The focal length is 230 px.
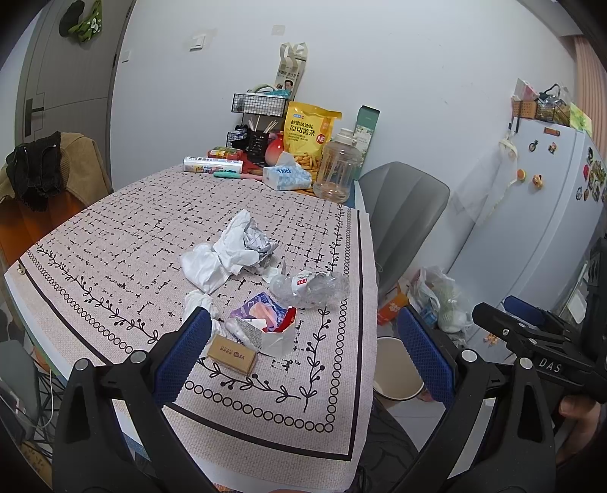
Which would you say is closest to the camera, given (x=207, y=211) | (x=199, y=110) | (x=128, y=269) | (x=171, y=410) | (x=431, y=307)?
(x=171, y=410)

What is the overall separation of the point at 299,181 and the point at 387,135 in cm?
59.4

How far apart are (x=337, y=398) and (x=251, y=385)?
0.318ft

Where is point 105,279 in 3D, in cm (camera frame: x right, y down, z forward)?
(-30.1, 5.6, 25.7)

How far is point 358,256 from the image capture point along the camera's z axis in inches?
18.89

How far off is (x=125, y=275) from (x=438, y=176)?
127.6cm

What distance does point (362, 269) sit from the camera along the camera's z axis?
444 mm

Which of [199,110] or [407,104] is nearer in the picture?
[407,104]

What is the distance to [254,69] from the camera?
0.93 metres

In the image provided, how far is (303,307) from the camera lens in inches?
12.47

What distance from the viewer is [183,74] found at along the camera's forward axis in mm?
973

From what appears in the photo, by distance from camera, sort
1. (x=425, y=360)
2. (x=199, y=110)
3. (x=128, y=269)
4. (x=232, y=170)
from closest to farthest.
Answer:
(x=425, y=360) < (x=128, y=269) < (x=232, y=170) < (x=199, y=110)

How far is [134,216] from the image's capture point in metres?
0.41

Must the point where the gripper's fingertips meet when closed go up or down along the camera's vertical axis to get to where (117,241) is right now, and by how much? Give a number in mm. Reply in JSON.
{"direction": "up", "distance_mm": 38}

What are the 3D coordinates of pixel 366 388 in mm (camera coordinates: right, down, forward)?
(77, 177, 237)

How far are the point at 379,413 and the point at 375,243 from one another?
780mm

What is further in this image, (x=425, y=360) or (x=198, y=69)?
(x=198, y=69)

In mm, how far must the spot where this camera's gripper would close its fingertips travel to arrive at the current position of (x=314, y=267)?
286

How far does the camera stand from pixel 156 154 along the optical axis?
1252 mm

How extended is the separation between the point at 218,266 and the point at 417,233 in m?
0.69

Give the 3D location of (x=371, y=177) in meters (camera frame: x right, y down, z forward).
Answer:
(0.320, -0.309, 1.035)

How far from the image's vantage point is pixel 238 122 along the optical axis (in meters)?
1.09

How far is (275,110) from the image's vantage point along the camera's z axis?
90.0 centimetres

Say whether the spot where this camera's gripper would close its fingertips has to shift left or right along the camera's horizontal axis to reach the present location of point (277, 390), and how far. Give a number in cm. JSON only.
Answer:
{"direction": "left", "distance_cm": 2.7}

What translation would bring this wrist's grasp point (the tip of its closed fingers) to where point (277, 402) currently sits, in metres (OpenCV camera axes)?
(-0.027, 0.131, 0.070)

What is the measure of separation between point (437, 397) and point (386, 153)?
3.744 feet

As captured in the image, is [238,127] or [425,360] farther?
[238,127]
